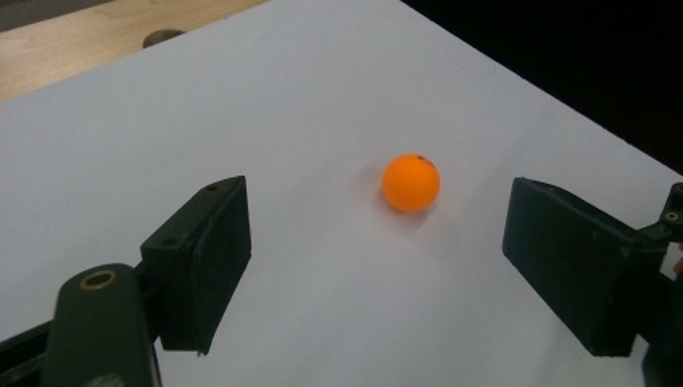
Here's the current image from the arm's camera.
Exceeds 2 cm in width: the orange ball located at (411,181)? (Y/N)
Y.

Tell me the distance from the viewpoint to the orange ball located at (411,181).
23.2 cm.

